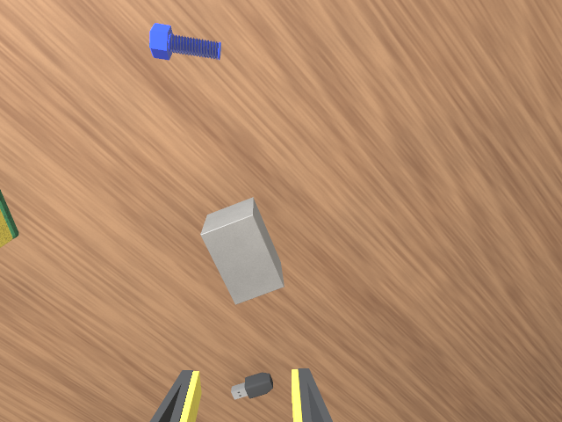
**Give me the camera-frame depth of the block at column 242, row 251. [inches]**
8.8 inches

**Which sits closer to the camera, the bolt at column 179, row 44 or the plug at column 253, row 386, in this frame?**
The bolt

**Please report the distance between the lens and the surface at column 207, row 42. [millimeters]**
208 millimeters

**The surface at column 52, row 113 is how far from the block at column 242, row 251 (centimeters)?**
14.1 centimeters

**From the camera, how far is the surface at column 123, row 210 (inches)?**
9.7 inches

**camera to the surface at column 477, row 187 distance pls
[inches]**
10.2 inches

